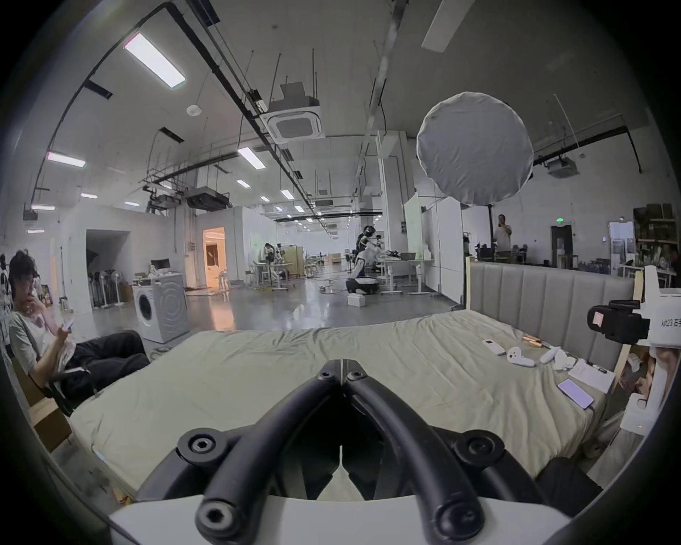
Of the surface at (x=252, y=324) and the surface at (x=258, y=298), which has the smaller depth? surface at (x=252, y=324)
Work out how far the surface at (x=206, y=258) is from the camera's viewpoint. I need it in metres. 6.61
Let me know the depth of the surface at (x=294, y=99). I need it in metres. 2.47
